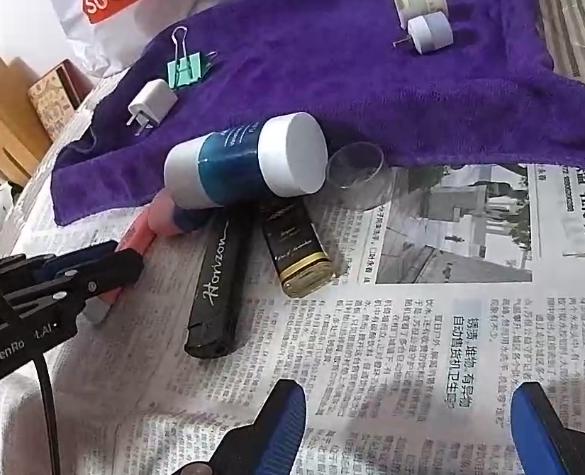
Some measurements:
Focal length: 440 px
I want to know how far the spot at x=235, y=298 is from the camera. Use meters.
approx. 0.190 meters

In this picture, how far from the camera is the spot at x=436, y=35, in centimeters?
approx. 22.4 centimeters

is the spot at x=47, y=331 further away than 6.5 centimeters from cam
yes

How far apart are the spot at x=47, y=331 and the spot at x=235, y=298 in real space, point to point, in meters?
approx. 0.087 meters

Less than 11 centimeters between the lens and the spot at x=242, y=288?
no

